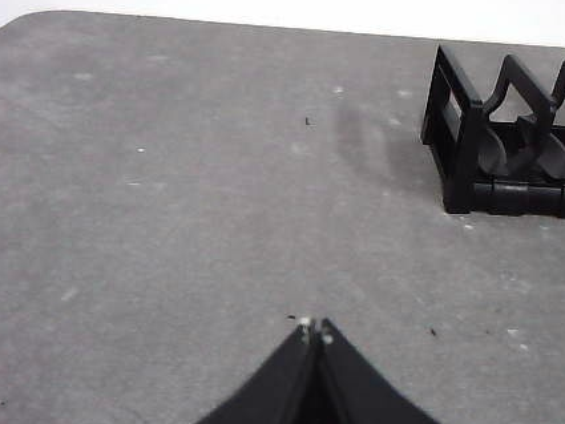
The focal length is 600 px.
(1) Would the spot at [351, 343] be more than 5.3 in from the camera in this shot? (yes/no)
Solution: Yes.
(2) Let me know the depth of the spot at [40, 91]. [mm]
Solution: 535
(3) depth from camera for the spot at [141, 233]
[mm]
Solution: 363
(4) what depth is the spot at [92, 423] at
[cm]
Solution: 25.2
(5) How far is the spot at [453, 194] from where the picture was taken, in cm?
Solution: 39.4
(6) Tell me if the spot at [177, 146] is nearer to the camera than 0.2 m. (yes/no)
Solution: No.
